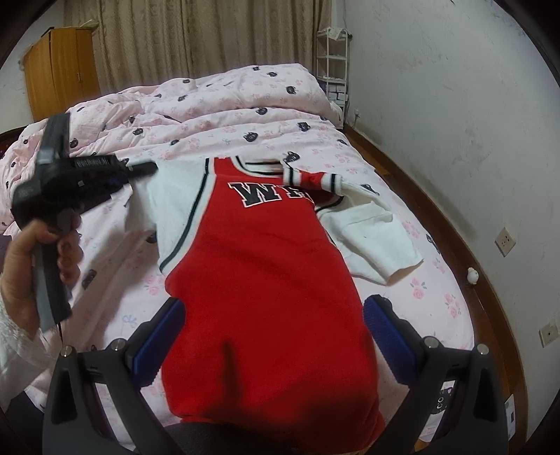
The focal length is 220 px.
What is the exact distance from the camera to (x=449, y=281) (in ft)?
0.604

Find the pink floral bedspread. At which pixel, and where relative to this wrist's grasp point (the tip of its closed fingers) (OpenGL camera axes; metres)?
(146,280), offset (-0.148, -0.015, -0.082)

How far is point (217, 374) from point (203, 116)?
0.537 meters

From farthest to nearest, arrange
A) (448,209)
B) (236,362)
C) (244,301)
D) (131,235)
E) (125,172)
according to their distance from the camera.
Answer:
(448,209)
(131,235)
(125,172)
(244,301)
(236,362)

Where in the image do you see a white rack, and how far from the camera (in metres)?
[333,62], 1.400 metres

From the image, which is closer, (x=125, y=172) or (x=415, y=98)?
(x=125, y=172)

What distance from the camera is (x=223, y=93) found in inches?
18.05

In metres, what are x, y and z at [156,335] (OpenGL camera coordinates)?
(-0.052, -0.044, -0.077)

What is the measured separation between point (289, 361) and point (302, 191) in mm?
176

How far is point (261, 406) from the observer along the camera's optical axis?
12.3 cm

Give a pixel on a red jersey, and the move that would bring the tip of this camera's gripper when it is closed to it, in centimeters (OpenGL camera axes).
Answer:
(259,265), offset (-1.4, 1.1, -5.2)

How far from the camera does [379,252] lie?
0.194m

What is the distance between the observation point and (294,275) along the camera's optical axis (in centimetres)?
17.5

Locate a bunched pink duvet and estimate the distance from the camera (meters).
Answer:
(226, 114), 0.466 meters

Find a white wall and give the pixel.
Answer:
(455, 121)

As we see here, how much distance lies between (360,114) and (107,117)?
68.51 inches

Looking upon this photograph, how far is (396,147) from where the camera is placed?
118.0cm

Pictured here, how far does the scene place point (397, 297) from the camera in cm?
17.7

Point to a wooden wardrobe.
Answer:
(60, 70)

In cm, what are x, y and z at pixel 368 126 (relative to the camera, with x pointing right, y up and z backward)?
(73.5, 86.0, -144.4)

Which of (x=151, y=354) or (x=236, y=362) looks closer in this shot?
(x=151, y=354)

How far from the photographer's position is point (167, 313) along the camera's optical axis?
9.3 cm

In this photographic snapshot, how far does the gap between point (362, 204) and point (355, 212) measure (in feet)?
0.064
